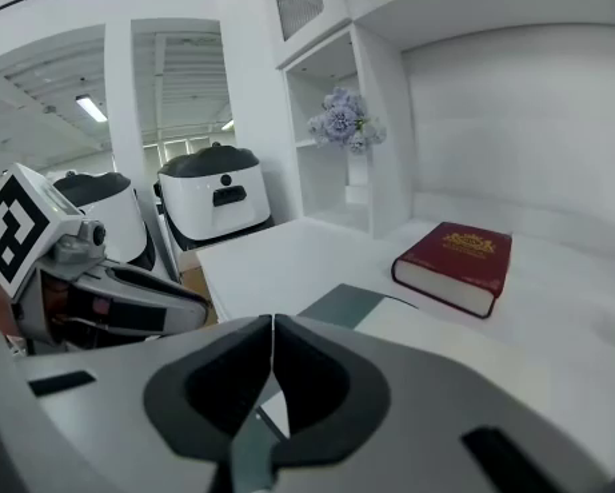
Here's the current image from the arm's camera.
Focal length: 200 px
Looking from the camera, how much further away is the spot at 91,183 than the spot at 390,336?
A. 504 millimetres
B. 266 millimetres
B.

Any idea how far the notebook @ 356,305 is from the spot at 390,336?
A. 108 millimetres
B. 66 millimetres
B.

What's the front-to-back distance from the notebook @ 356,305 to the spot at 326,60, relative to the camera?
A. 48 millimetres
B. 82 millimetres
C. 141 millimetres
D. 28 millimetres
C.

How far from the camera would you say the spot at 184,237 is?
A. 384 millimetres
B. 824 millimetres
B.

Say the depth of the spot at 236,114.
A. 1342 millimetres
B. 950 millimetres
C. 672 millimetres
A.

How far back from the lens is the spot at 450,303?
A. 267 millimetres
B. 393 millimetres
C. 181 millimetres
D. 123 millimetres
A.

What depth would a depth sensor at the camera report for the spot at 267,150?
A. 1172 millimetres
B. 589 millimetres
A.

